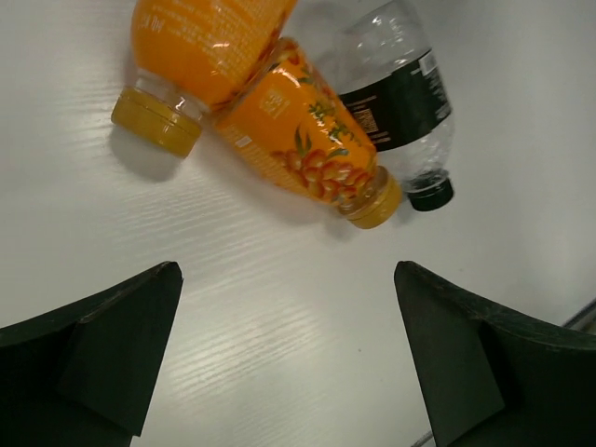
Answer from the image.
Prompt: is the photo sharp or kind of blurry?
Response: it's a bit soft and grainy, especially toward the edges.

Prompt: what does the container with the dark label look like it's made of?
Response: it looks like it's made of clear plastic.

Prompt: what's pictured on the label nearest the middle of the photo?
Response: round orange berries or fruit with green leaves

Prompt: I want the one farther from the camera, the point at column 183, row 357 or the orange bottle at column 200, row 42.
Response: point at column 183, row 357

